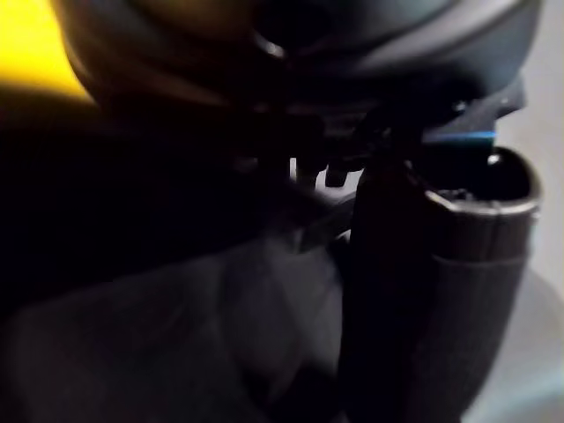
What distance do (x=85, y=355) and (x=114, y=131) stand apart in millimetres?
85

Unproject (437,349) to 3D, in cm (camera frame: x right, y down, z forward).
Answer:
(2.7, 2.4, 5.1)

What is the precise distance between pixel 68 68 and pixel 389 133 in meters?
0.106

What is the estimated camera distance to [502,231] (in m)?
0.041

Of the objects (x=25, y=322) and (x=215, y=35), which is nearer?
(x=215, y=35)

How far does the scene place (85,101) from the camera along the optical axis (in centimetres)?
9.8

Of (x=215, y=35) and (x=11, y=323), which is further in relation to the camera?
(x=11, y=323)

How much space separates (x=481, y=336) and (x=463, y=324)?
0.042 feet

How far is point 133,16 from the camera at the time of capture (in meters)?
0.039

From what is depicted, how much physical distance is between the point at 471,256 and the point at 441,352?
24mm

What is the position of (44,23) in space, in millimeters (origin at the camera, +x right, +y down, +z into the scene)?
(-79, -64, 80)

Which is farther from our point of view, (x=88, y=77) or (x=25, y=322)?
(x=25, y=322)

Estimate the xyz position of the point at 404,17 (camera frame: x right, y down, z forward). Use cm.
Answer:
(2.0, -3.7, 4.7)

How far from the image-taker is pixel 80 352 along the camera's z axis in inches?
3.72

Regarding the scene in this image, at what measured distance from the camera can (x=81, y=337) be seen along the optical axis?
0.319 ft

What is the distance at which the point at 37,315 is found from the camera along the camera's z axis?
82 mm

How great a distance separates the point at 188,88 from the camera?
0.202ft

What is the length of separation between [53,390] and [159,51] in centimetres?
11.1

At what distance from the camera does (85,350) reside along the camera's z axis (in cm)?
9.7

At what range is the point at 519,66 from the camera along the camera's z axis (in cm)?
6.3
